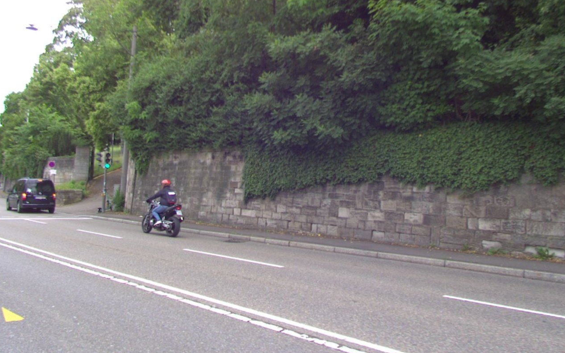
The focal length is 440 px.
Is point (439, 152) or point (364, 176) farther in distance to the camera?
point (364, 176)

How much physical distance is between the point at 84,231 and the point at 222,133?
6066 millimetres

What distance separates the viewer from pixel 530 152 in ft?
32.5

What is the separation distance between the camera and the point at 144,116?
20070 millimetres

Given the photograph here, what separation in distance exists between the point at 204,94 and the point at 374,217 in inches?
301

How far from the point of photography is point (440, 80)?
10663 millimetres

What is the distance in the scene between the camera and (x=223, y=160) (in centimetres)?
1683

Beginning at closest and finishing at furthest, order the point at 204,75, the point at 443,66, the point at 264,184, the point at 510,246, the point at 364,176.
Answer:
the point at 510,246, the point at 443,66, the point at 364,176, the point at 264,184, the point at 204,75

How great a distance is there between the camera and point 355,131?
41.0 feet

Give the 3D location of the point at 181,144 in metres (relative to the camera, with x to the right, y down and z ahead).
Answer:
(-4.26, -1.29, 18.49)

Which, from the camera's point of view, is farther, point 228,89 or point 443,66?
point 228,89

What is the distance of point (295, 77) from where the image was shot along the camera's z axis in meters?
13.2

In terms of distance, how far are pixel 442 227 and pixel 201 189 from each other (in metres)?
9.65

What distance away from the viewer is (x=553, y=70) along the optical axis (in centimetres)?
880

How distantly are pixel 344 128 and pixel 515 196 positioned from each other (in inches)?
176

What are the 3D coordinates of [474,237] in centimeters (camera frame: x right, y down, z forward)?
(446, 137, 1056)

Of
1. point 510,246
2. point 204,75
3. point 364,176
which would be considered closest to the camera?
point 510,246

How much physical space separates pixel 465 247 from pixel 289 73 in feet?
21.8

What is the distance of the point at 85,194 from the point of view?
3020cm

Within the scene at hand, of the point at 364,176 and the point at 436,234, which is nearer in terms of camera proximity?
the point at 436,234

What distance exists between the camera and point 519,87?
30.1 ft

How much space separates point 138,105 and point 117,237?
8.27 meters

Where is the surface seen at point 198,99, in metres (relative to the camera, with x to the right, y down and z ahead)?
(-3.29, -2.92, 17.05)
